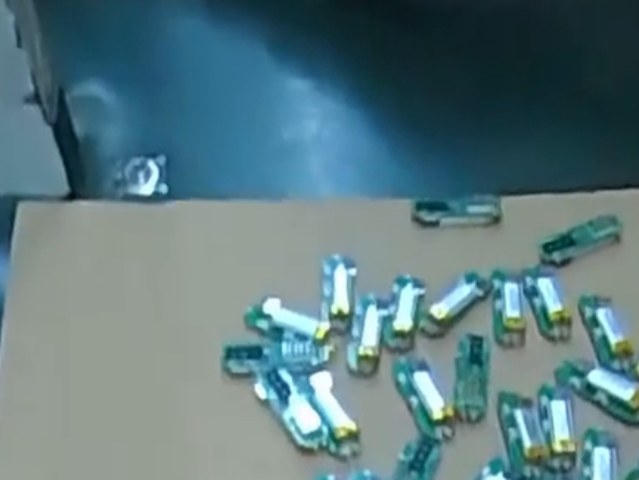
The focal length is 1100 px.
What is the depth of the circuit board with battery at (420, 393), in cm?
45.0
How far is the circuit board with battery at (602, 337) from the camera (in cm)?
47.4
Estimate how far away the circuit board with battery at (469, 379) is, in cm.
45.7
